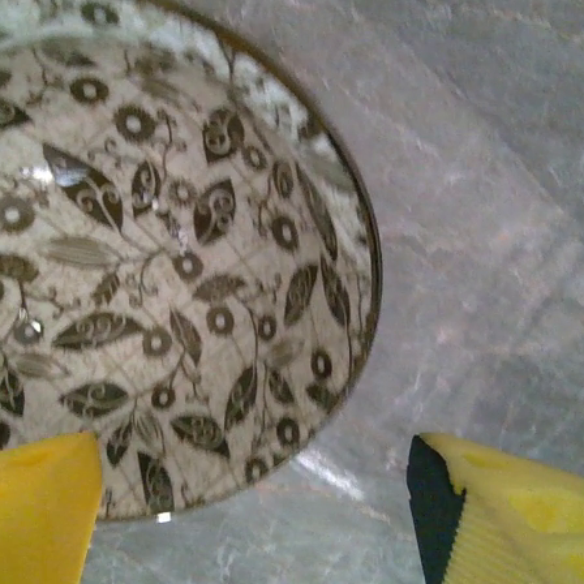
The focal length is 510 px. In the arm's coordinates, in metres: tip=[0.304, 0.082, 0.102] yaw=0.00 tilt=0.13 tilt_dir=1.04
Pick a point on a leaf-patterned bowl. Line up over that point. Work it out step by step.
Leaf-patterned bowl: at (91, 244)
Going straight down, the gripper lands at: (236, 337)
Gap right in the picture ≈ -0.040 m
Gap up in the picture ≈ 0.025 m
Picture right, in the arm's axes = (cos(yaw), sin(yaw)) = (cos(0.00), sin(0.00)) = (1.000, 0.000)
Picture up, in the arm's axes = (-sin(yaw), cos(yaw)) = (0.000, 1.000)
Move = gap right × picture right + gap up × picture up = -0.040 × (1.000, 0.000) + 0.025 × (0.000, 1.000) = (-0.040, 0.025) m
Goal = tip + move = (0.304, 0.082) + (-0.040, 0.025) = (0.264, 0.107) m
Distance to move = √((-0.040)² + 0.025²) = 0.047 m
Already lined up (within 0.02 m)? 0.047 ≥ 0.02, so no
